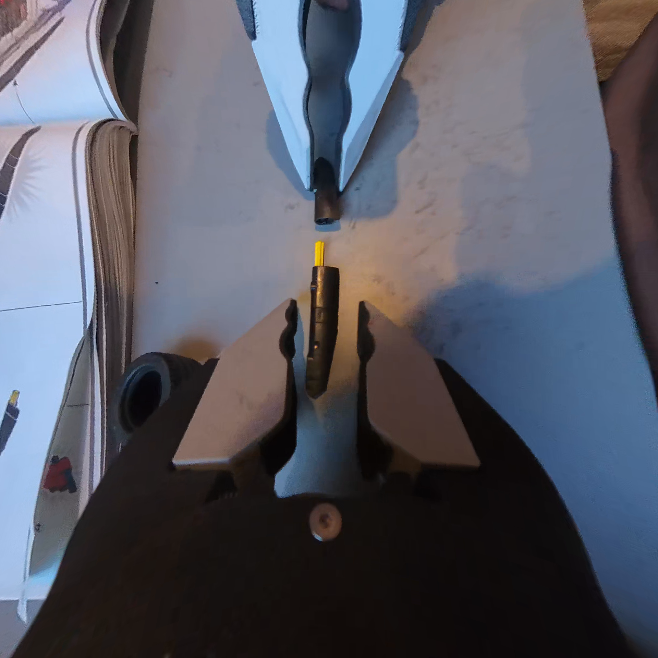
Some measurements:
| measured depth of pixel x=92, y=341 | 140 mm |
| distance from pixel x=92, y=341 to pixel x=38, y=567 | 107 mm |
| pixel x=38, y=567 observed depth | 130 mm |
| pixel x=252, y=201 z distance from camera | 170 mm |
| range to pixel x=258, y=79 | 184 mm |
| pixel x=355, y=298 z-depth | 157 mm |
